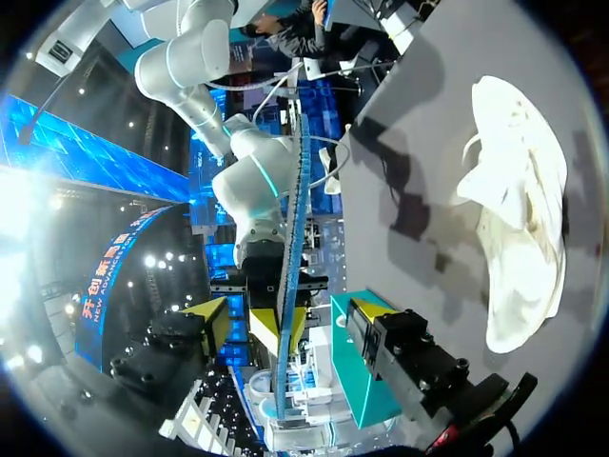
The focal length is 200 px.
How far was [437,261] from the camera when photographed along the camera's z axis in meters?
0.316

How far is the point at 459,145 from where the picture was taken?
22.4 cm

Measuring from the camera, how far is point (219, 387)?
16.547 ft

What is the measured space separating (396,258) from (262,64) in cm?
578.2

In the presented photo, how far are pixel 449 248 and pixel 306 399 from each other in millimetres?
5960

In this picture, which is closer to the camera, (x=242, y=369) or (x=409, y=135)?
(x=409, y=135)

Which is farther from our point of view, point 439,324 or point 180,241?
point 180,241

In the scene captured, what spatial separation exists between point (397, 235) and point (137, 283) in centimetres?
526.2

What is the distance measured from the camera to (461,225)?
9.82 inches

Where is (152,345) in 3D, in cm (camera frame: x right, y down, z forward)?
(-5.5, 4.4, 5.1)

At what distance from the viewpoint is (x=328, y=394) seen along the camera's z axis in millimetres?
4046

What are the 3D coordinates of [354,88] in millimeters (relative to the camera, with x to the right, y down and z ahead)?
(675, -1683, 1931)

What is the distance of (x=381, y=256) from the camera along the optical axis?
566 mm

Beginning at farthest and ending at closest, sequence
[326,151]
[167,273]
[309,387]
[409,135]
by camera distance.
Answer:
1. [167,273]
2. [309,387]
3. [326,151]
4. [409,135]

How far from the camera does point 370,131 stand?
534mm

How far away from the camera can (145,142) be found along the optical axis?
3.560 metres

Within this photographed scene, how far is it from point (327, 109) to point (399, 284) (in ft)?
7.807

